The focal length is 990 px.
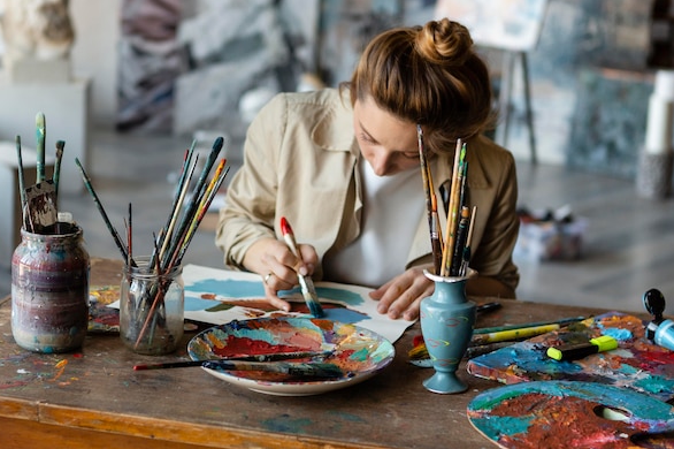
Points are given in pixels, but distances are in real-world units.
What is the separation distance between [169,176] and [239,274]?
11.8 feet

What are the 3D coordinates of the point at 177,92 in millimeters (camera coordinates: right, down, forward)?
(-1132, -936, 7036)

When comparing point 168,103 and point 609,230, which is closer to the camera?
point 609,230

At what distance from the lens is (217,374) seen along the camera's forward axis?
4.44 feet

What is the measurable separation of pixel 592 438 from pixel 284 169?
0.99 metres

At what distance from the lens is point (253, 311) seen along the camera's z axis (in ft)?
5.69

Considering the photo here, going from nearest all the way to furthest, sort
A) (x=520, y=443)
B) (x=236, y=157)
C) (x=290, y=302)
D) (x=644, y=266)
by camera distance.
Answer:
(x=520, y=443)
(x=290, y=302)
(x=644, y=266)
(x=236, y=157)

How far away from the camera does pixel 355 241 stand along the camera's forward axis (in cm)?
206

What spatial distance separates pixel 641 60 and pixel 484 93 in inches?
209

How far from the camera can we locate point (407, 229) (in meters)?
2.07

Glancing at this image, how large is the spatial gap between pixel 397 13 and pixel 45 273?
5840mm

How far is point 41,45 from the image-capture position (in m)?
5.38

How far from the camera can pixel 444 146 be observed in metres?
1.89

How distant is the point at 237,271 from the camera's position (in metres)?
2.01

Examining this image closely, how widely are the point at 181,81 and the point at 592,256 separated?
343cm

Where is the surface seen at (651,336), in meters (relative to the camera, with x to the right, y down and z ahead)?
(0.53, 0.19, 1.65)

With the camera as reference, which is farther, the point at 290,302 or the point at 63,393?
the point at 290,302

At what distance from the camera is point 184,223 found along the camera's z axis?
4.90 feet

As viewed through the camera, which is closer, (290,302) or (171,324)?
(171,324)

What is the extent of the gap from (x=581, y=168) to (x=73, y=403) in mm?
5881

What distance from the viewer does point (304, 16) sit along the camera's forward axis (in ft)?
22.7

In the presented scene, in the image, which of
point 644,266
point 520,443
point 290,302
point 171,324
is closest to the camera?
point 520,443

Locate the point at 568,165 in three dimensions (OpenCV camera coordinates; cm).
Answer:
(160, -41, 683)
